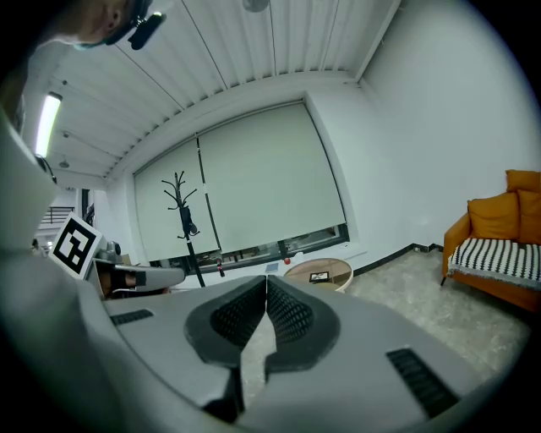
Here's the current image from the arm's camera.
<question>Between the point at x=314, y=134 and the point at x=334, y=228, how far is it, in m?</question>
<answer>1.45 m</answer>
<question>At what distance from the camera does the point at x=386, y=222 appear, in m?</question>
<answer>1.27 m</answer>
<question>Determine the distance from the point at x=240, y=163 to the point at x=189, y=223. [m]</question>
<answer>1.00 m</answer>
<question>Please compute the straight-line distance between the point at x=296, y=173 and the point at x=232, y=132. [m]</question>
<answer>1.13 m</answer>
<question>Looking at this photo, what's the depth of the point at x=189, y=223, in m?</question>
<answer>1.19 m</answer>
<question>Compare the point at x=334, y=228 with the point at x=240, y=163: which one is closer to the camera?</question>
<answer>The point at x=240, y=163</answer>
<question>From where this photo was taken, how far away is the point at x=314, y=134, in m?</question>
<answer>1.54 m</answer>
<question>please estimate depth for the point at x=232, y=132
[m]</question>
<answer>1.65 m</answer>
